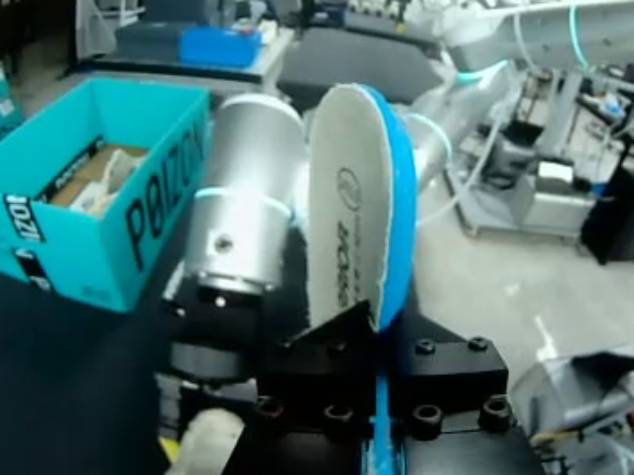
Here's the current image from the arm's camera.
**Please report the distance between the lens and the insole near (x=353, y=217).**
4.5 inches

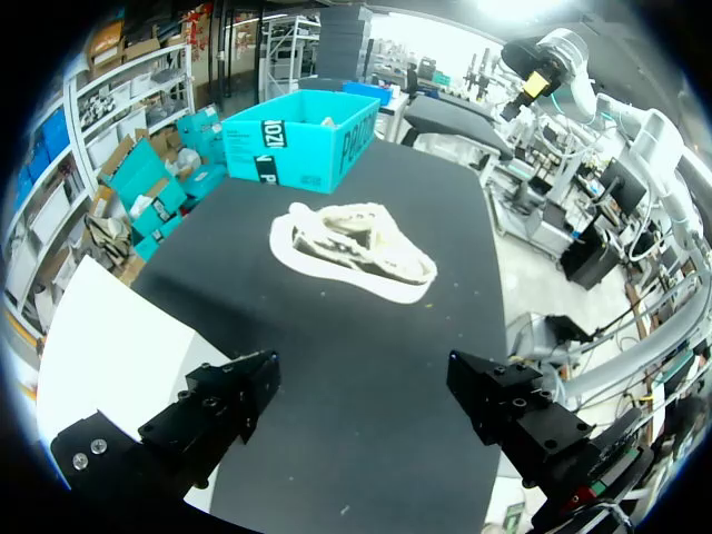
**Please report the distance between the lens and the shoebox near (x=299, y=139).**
15.5 inches

